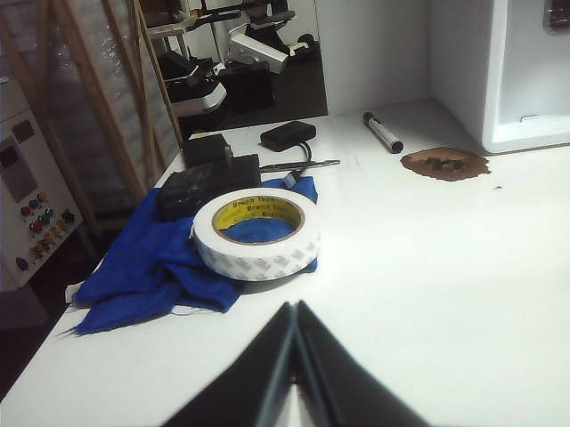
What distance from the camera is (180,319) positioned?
32.1cm

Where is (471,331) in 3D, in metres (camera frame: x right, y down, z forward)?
(0.119, 0.078, 0.270)

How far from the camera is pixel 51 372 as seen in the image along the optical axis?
298 millimetres

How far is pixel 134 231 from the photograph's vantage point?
41.1cm

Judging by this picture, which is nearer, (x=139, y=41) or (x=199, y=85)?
(x=139, y=41)

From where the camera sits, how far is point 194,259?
344 mm

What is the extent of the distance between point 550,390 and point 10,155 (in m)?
1.71

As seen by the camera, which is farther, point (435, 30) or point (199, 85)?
point (199, 85)

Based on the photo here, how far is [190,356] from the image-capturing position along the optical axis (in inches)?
11.42

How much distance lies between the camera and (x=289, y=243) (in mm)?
320

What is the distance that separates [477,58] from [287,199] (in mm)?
270

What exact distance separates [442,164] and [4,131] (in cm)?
155.3

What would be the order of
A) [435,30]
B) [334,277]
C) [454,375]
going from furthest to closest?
[435,30] → [334,277] → [454,375]

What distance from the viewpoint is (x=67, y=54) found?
64.84 inches

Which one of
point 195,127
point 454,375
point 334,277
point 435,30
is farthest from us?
point 195,127

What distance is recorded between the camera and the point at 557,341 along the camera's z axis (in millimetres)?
254

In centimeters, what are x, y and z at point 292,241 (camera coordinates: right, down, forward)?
(0.0, 2.2, 32.3)

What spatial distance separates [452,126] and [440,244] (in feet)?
0.88

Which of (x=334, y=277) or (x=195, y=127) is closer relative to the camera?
(x=334, y=277)

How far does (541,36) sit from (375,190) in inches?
9.16

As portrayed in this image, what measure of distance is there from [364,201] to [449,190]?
8.7 centimetres

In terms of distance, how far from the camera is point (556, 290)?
0.946 feet

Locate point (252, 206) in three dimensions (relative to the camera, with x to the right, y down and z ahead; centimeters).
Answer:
(-3.8, -0.7, 38.1)
